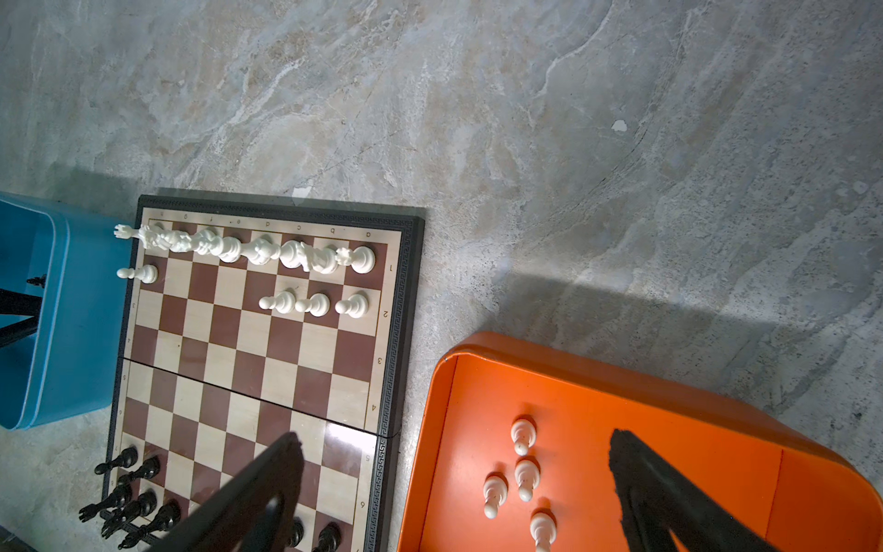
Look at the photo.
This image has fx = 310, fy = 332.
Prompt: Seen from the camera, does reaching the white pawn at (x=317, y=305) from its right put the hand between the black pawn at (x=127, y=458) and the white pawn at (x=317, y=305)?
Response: no

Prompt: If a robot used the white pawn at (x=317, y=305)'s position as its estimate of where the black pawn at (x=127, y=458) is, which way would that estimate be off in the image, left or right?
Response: right

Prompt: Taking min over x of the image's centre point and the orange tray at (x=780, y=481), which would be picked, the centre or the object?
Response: the centre

